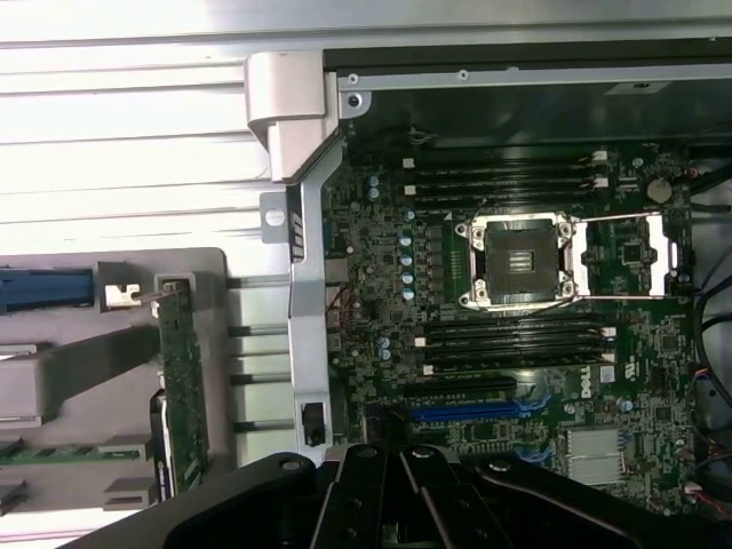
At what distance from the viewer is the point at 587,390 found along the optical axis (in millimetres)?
359

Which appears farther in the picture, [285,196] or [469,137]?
[469,137]

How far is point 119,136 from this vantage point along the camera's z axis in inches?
14.27

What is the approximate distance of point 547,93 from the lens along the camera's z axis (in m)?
0.223

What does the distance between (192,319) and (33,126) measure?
0.211 meters

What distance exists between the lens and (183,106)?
1.189ft

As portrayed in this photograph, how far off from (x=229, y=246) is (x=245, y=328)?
0.225 feet

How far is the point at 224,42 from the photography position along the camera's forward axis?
361 millimetres

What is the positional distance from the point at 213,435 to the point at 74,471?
0.115 metres

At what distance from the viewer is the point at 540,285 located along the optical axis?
0.354m

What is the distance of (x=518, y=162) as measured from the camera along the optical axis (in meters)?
0.350

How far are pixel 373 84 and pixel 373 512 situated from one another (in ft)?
0.582

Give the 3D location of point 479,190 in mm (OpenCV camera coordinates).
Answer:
(89, -70, 351)

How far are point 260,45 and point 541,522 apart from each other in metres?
0.381

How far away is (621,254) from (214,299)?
32.8cm

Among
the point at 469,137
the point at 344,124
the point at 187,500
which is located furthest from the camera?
the point at 469,137

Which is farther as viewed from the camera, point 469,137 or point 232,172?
point 232,172

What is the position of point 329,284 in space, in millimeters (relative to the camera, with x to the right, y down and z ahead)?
(-25, 3, 323)

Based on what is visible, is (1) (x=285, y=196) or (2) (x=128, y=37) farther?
(2) (x=128, y=37)

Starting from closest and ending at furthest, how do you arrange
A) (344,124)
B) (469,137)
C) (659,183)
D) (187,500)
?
(187,500) < (344,124) < (469,137) < (659,183)

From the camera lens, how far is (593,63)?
20.4 centimetres

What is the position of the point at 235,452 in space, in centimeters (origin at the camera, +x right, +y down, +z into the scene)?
(-10.7, 14.3, 37.0)

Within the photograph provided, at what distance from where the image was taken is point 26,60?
36.0cm
